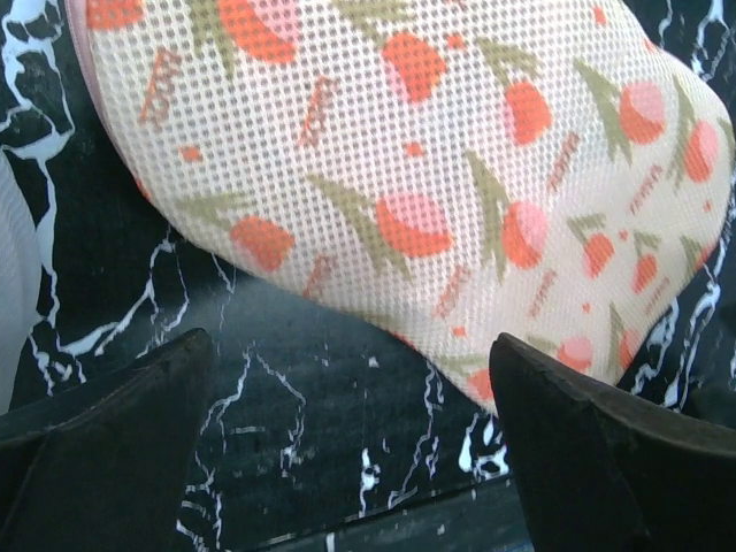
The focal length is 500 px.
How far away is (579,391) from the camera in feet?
0.317

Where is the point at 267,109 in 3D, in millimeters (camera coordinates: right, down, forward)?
(-30, -50, 149)

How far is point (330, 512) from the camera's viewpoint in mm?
269

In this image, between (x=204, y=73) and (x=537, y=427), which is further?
(x=204, y=73)

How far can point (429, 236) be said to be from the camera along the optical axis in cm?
17.6

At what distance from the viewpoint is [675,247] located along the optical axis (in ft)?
0.812

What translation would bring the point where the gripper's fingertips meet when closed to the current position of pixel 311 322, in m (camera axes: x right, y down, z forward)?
(-0.021, 0.002, 0.080)

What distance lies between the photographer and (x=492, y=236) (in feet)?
0.602

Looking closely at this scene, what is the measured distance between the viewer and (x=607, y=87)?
0.184m

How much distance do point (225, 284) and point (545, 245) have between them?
0.131m

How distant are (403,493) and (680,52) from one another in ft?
0.942

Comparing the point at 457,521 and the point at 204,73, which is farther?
the point at 457,521

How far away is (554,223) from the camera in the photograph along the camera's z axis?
196 millimetres

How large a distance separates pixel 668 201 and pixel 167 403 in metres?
0.223

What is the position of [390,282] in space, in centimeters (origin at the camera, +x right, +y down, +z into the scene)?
(0.8, 0.2, 17.8)

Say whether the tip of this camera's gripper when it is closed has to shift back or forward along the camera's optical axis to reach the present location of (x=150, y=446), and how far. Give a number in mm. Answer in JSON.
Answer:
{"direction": "back", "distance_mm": 46}

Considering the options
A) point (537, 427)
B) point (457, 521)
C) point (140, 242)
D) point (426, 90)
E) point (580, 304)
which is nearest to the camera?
point (537, 427)

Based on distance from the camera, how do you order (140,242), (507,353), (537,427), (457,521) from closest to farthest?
(537,427) < (507,353) < (140,242) < (457,521)

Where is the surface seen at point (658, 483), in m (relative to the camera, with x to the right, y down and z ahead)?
(0.039, 0.028, 0.067)

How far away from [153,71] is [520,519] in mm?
348

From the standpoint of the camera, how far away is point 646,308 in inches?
10.27

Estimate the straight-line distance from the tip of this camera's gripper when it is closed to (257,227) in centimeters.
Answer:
4.7

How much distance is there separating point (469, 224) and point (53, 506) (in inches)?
5.75

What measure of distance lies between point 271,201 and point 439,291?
7.0 centimetres

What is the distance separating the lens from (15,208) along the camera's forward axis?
0.142 metres

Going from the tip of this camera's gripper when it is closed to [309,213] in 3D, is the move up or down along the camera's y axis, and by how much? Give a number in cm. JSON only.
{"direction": "up", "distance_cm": 3.9}

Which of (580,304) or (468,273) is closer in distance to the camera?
(468,273)
